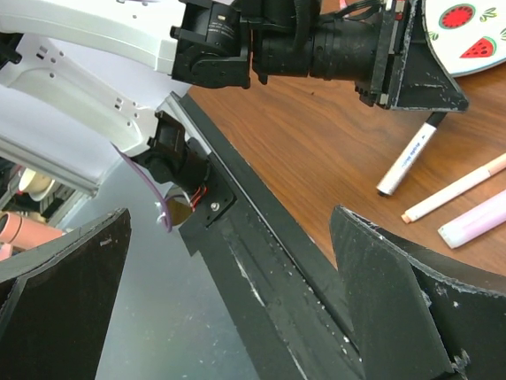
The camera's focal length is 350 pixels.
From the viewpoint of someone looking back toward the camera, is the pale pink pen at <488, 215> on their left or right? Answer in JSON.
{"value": "left"}
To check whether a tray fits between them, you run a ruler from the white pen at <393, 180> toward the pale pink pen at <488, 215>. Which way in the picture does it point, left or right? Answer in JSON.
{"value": "right"}
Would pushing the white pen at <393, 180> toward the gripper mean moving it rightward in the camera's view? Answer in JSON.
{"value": "no"}
